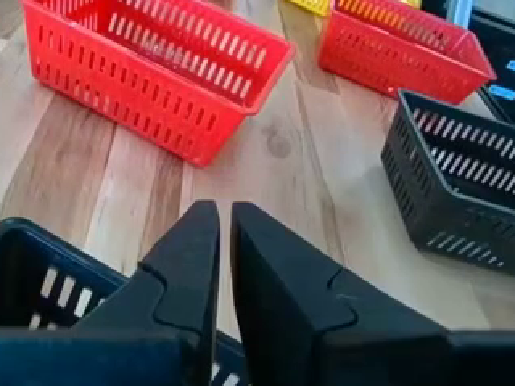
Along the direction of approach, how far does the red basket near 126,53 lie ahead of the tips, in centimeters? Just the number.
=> 19.0
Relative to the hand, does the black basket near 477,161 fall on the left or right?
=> right
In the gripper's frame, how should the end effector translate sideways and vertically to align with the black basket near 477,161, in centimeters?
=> 20.7 to the right; 9.5 down
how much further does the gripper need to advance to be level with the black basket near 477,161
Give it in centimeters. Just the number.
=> 26.3
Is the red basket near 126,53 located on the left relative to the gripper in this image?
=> Yes
